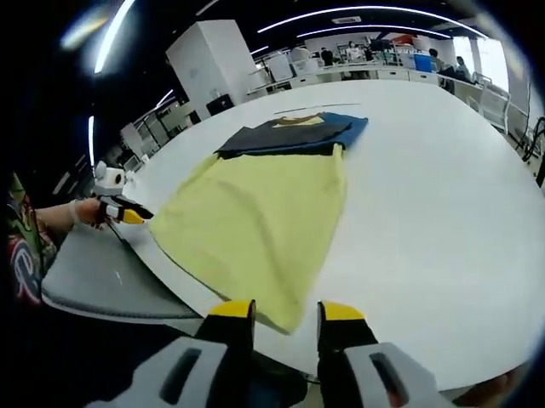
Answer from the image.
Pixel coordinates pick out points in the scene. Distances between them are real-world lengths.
the spot at pixel [187, 256] to the spot at pixel [242, 212] straight line - 9 cm
the spot at pixel [390, 82] z-depth - 57 cm
more distant of the spot at pixel [242, 212] / the spot at pixel [301, 369] - the spot at pixel [242, 212]
the spot at pixel [355, 252] camera distance - 14 cm
